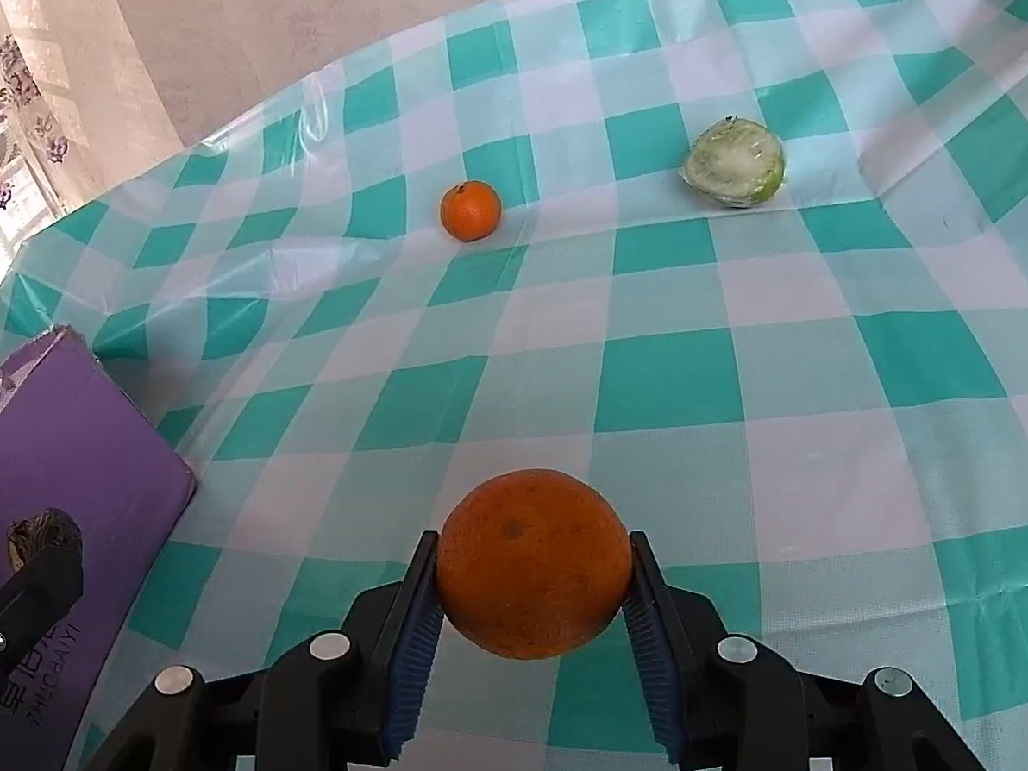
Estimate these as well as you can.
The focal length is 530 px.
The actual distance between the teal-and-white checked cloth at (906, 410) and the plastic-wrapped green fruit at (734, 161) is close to 19 cm.
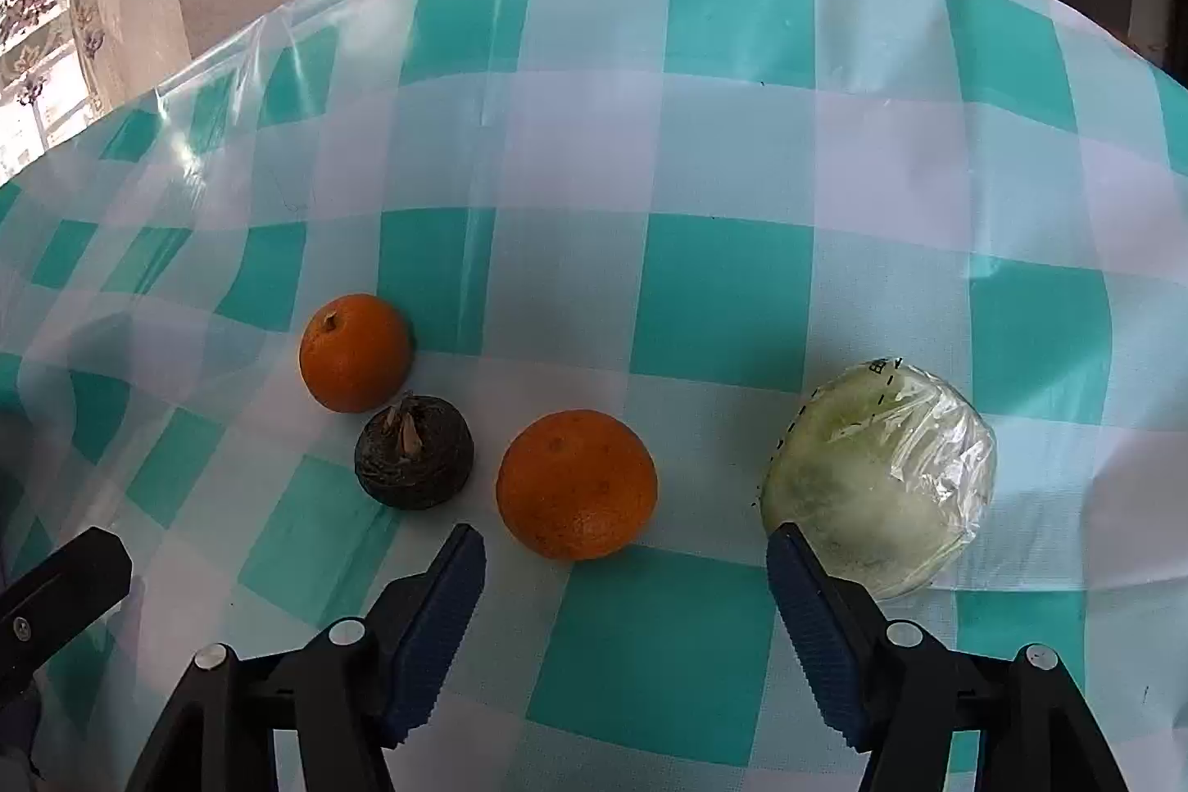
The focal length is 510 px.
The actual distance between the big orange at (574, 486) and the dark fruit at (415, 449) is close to 5 cm.
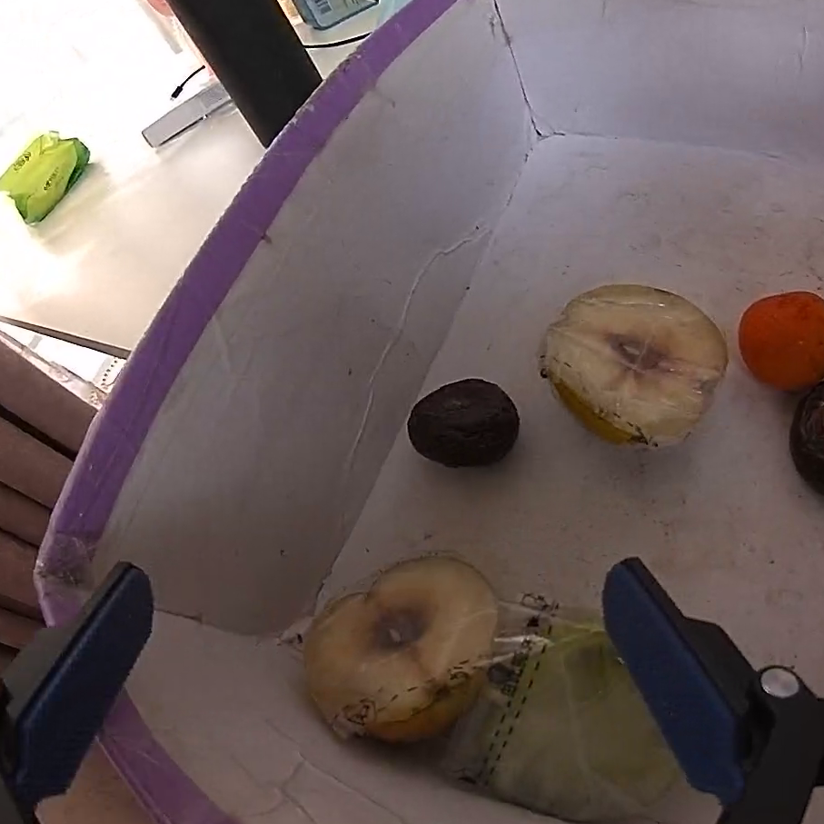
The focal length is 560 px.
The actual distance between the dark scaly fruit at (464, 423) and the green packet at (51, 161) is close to 69 cm.
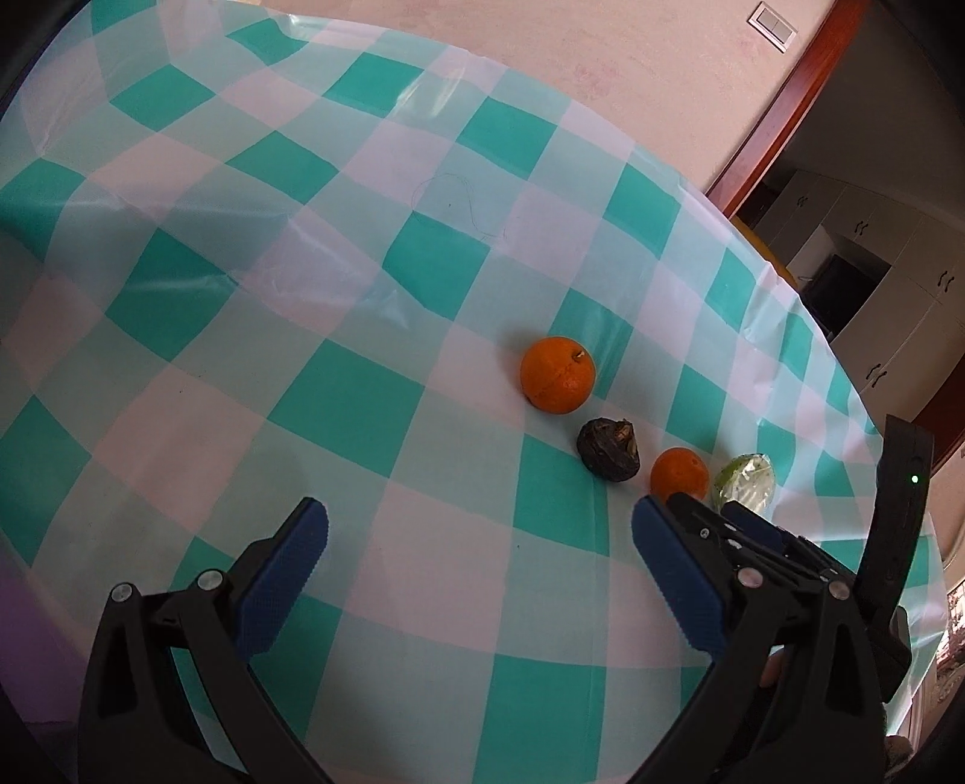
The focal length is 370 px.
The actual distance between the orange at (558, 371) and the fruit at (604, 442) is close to 5 cm.
